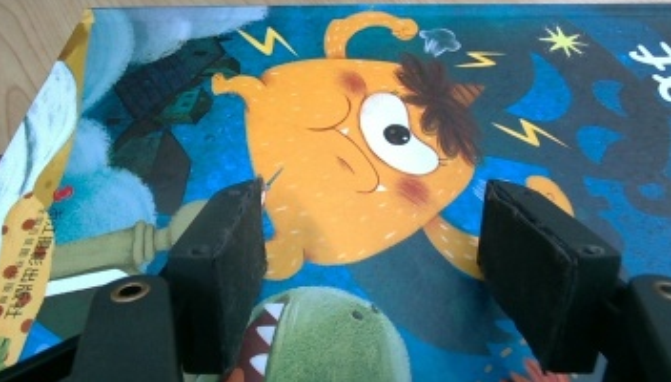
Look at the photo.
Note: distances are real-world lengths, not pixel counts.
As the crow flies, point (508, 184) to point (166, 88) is 115 mm.
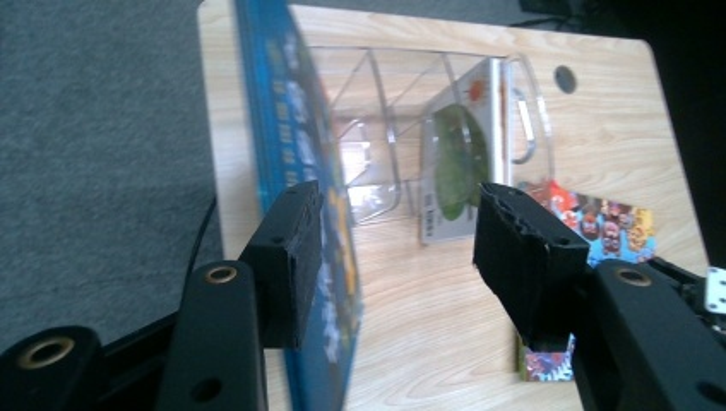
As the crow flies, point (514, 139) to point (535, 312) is 340 mm.
